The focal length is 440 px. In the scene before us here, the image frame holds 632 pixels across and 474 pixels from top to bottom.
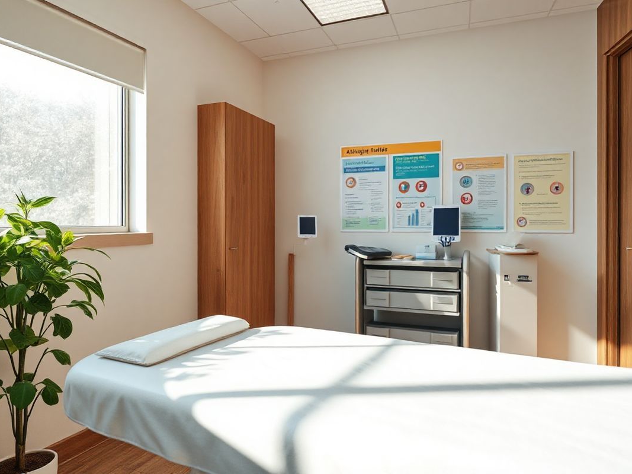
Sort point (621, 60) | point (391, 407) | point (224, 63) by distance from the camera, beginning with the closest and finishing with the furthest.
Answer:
point (391, 407)
point (621, 60)
point (224, 63)

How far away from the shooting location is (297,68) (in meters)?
3.97

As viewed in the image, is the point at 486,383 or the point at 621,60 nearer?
the point at 486,383

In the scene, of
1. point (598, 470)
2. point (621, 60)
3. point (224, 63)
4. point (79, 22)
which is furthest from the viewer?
point (224, 63)

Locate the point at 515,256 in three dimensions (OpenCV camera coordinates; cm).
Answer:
(134, 13, 302)

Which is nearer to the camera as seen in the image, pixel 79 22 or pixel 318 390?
pixel 318 390

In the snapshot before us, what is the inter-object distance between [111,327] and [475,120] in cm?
296

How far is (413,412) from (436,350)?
61 cm

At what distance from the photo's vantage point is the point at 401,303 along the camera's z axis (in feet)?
10.9

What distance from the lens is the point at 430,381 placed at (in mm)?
1463

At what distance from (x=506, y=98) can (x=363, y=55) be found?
1203 millimetres

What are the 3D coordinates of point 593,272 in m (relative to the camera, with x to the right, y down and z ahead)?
(1.99, 0.26, 3.24)

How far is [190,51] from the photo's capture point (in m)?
3.09

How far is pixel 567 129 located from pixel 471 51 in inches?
36.6

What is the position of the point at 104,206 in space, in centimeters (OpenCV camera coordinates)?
(-125, -18, 257)

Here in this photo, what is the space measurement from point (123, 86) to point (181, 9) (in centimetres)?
84

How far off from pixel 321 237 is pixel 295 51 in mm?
1643

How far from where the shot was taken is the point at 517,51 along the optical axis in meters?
3.38

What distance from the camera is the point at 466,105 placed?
3.51m

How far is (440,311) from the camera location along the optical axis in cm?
324

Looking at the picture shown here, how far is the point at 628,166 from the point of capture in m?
2.87

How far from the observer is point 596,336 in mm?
3241
